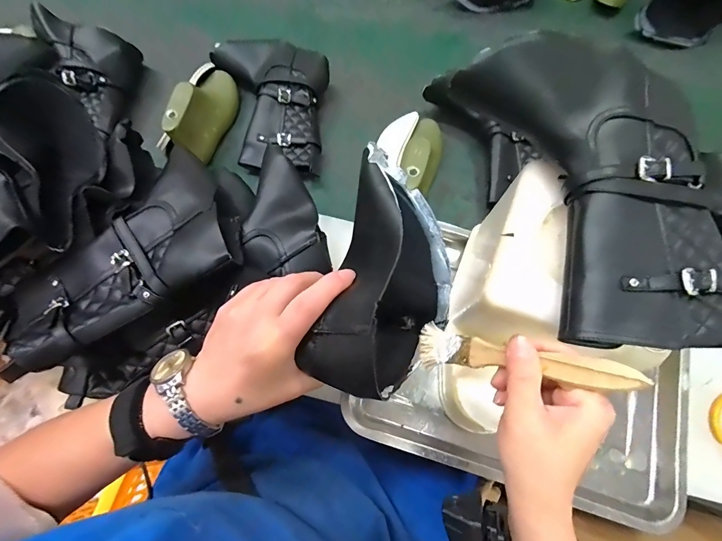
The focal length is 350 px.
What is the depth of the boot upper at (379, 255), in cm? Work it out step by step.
Opposite edges: (403, 173), (332, 386)
True size across the line of sight ≈ 15.9 cm
Size in the image = sqrt((403 - 332)^2 + (386 - 173)^2) = 225 px
Depth = focal length * true size / size in the image = 350 * 15.9 / 225 = 24.7 cm
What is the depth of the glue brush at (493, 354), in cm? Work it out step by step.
Opposite edges: (418, 341), (646, 387)
True size across the line of sight ≈ 15.5 cm
Size in the image = sqrt((646 - 418)^2 + (387 - 341)^2) = 233 px
Depth = focal length * true size / size in the image = 350 * 15.5 / 233 = 23.3 cm
